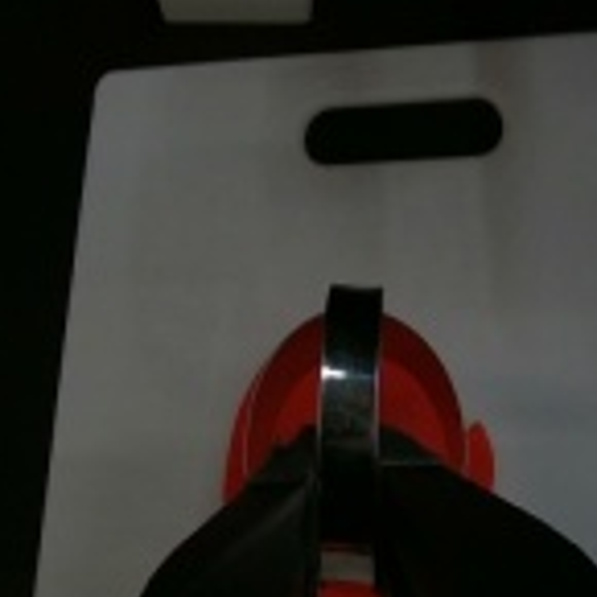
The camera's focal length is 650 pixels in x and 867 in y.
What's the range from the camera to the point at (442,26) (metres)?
0.295 metres
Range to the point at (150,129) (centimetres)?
30.3 centimetres
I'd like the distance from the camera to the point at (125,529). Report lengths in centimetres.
24.4 centimetres
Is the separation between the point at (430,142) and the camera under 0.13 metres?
no
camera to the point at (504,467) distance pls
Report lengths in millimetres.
229 millimetres
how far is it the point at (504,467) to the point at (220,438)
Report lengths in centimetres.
10.7 centimetres
